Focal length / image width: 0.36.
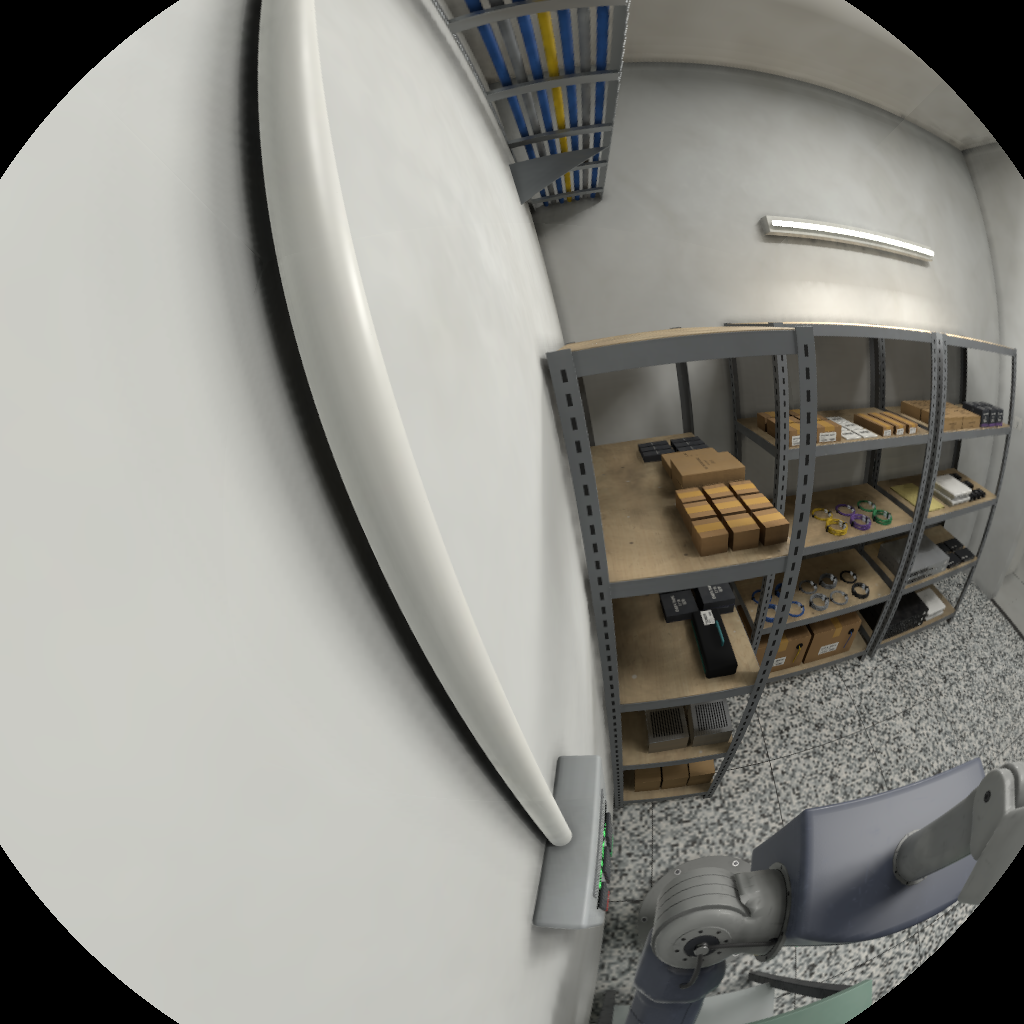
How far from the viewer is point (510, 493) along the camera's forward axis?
0.245 meters

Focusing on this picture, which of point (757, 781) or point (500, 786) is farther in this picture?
point (757, 781)

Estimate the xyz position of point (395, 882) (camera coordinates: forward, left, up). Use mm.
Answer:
(63, 33, -106)

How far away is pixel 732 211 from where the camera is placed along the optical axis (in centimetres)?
98.1

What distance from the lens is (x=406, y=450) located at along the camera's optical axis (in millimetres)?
80

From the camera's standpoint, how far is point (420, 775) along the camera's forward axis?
93 millimetres

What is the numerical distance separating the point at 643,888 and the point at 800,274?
8.789ft

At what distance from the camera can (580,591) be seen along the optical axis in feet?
1.962

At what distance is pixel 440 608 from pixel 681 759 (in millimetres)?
1355

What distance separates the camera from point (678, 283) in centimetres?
120.0

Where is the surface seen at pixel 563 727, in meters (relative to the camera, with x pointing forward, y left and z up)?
(0.321, -0.051, -0.215)

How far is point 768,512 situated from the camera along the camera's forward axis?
652mm

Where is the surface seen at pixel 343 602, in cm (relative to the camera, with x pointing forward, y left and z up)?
(8.0, 4.1, -2.2)

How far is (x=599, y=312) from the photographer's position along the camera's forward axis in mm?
1327

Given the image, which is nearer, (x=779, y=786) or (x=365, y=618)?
(x=365, y=618)

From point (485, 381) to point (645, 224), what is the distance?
59.39 inches

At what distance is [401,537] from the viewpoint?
0.267ft

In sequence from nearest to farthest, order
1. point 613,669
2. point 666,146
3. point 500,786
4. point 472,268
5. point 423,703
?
point 423,703
point 500,786
point 472,268
point 613,669
point 666,146

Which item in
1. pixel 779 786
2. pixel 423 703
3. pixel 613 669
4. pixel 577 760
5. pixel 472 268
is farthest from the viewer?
pixel 779 786

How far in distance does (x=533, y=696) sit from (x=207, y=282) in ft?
0.868

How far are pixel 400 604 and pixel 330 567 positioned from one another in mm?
22

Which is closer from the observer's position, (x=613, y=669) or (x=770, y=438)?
(x=613, y=669)

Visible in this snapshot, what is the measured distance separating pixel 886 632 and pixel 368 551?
260.1 cm
